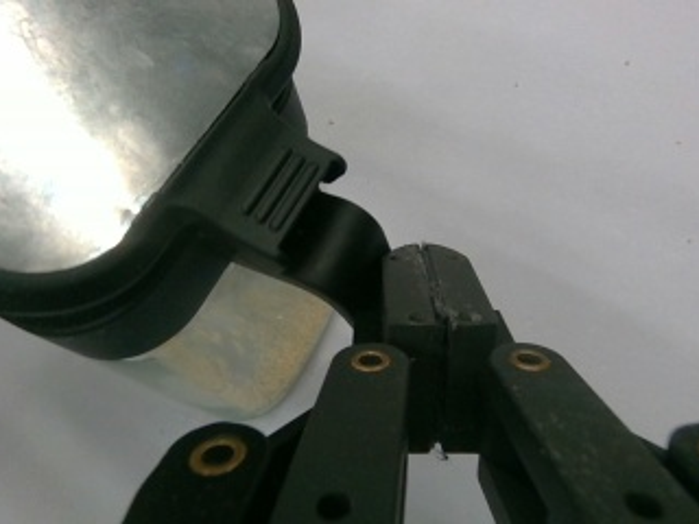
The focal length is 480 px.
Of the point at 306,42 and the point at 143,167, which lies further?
the point at 306,42

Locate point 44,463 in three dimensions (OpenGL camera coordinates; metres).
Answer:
(-0.096, -0.064, -0.156)

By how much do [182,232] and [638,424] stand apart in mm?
124

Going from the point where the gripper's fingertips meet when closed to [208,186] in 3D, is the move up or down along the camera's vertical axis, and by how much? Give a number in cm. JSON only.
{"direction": "up", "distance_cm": 2.2}

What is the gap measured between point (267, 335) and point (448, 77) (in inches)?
5.21

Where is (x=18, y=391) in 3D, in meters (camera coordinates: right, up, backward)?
(-0.114, -0.045, -0.172)

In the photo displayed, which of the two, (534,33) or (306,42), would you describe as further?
(306,42)

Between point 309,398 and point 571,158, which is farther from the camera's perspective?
point 571,158

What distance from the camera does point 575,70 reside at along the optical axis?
18.9 cm

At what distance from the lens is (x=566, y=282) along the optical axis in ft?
0.479

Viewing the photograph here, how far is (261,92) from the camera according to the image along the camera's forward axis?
8.9 cm

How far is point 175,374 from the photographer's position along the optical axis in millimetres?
161

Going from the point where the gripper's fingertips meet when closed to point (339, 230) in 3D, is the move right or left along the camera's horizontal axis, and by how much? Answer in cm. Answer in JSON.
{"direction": "left", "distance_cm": 1.9}

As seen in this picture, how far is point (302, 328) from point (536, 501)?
0.106 metres

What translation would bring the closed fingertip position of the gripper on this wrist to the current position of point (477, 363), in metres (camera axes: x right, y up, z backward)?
(0.004, -0.008, 0.037)

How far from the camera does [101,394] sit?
164 millimetres

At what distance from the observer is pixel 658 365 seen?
0.128 m

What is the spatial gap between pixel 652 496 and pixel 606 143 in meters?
0.154

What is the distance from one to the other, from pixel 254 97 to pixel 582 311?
0.368 feet

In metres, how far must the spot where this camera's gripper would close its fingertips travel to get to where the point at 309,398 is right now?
0.057

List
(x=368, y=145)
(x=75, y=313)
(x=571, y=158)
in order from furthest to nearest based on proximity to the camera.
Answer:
(x=368, y=145) > (x=571, y=158) > (x=75, y=313)

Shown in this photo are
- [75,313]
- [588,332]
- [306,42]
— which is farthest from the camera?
[306,42]

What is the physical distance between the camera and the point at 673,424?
4.73 inches

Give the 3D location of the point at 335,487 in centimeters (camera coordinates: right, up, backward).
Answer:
(-0.1, -2.3, -4.8)

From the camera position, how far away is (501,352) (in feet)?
0.233

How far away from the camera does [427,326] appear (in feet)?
0.247

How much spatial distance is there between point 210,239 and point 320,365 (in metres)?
0.074
